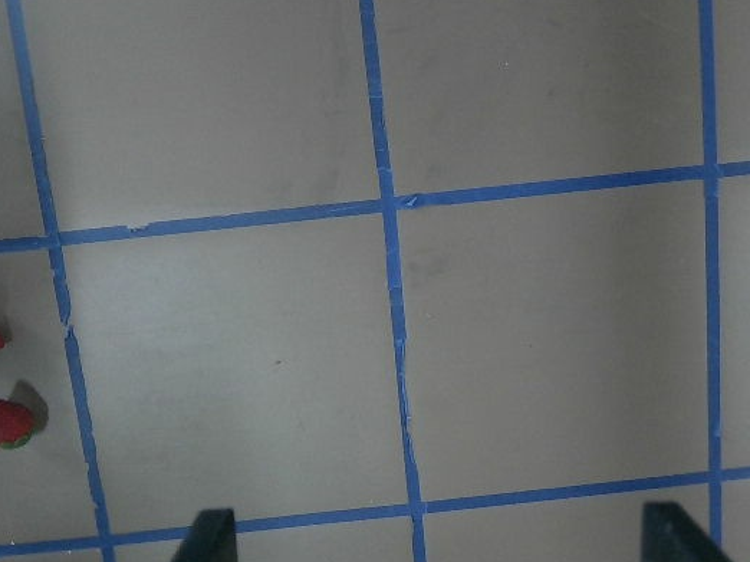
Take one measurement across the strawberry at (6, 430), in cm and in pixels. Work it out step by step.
Real size: about 3.2 cm
Endpoints: (1, 447), (15, 403)
Size in pixels = sqrt((15 - 1)^2 + (447 - 403)^2) = 46 px
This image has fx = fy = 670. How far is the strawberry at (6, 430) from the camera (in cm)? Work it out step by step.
Distance = focal length * real size / size in pixels = 670 * 3.2 / 46 = 46.6 cm
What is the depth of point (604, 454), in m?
0.520
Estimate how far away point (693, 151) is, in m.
0.482
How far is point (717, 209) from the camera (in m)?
0.489
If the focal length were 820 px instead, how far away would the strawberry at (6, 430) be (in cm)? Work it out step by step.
Distance = focal length * real size / size in pixels = 820 * 3.2 / 46 = 57.0 cm
